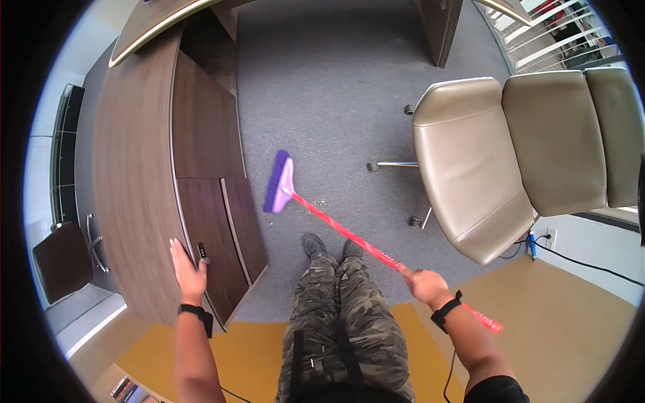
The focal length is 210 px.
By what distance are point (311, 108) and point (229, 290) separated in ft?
3.026

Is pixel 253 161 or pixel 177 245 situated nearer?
pixel 177 245

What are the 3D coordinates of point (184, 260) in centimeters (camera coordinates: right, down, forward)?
(-38.7, 15.0, 39.2)

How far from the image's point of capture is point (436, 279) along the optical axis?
44.1 cm

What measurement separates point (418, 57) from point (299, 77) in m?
0.748

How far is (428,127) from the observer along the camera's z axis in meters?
0.597

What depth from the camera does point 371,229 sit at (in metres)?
1.087

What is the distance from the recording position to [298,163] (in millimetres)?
1031

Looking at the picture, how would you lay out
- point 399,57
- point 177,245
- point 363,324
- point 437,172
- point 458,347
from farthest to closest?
point 399,57 > point 437,172 > point 363,324 > point 177,245 > point 458,347

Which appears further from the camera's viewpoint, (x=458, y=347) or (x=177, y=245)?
(x=177, y=245)

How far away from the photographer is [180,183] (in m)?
0.441

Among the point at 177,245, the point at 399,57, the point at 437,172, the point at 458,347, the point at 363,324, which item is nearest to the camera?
the point at 458,347

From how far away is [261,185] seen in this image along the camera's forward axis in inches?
40.37

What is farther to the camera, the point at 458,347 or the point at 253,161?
the point at 253,161

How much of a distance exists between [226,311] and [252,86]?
3.610 feet

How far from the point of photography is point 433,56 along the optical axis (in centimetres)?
101.9

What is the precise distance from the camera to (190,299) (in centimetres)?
33.1

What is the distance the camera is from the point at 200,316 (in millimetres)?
320

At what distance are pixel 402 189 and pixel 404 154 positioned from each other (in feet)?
0.631

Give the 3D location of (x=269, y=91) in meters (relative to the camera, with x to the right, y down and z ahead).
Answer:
(-0.383, -0.592, 0.978)

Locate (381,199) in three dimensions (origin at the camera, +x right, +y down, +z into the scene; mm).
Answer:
(222, -1, 1081)

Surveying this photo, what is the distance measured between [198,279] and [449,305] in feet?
1.880

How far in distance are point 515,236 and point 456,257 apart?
27.43 inches
